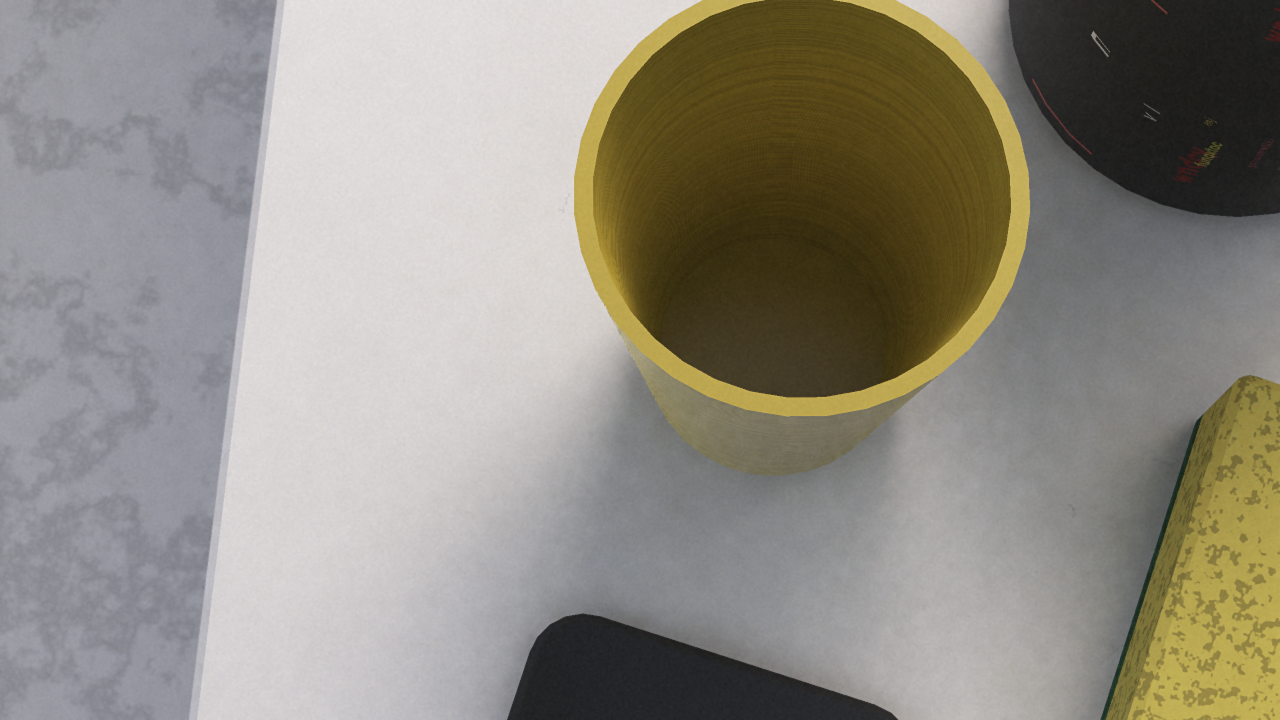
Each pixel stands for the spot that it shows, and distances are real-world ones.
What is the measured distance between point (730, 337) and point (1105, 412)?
0.249ft

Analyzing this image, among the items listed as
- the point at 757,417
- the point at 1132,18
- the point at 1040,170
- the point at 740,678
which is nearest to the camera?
the point at 757,417

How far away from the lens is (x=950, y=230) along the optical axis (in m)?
0.44

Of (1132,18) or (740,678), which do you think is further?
(740,678)

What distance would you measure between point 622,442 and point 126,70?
34.62 inches

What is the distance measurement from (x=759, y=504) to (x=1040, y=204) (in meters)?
0.08

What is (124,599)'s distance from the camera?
125.1 centimetres

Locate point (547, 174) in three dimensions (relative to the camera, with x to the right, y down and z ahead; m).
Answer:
(-0.019, -0.038, 0.509)

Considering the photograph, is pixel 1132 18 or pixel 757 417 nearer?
pixel 757 417

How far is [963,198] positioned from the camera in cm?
42.5

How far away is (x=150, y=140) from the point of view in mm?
1307

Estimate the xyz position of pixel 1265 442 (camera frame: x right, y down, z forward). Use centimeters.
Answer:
(11.5, 1.5, 45.7)

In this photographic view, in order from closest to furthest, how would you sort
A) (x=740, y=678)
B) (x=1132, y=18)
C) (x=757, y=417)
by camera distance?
1. (x=757, y=417)
2. (x=1132, y=18)
3. (x=740, y=678)

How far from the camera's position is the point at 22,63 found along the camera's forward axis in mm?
1318

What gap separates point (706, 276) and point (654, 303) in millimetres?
22

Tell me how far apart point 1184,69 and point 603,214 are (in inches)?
4.26

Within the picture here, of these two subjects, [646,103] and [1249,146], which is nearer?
[646,103]

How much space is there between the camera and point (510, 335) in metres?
0.50

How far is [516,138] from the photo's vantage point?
1.675 feet

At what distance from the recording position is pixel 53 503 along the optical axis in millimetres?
1263

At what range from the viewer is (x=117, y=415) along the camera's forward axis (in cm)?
127.3

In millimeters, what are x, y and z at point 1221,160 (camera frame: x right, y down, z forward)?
(109, -37, 468)

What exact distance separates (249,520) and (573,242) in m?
0.09
